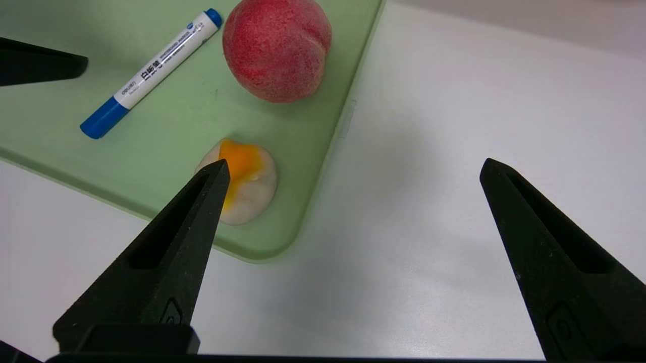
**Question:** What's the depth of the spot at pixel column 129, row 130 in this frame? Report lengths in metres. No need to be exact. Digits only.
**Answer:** 0.27

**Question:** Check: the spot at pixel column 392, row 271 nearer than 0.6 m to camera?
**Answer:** Yes

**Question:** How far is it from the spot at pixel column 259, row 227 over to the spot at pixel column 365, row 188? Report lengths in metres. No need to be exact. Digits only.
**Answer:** 0.09

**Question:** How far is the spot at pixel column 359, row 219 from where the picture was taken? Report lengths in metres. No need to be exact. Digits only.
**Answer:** 0.24

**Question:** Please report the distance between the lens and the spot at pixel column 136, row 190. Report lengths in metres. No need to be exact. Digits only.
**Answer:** 0.27

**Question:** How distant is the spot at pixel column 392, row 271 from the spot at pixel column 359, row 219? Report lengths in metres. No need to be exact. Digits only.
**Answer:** 0.04

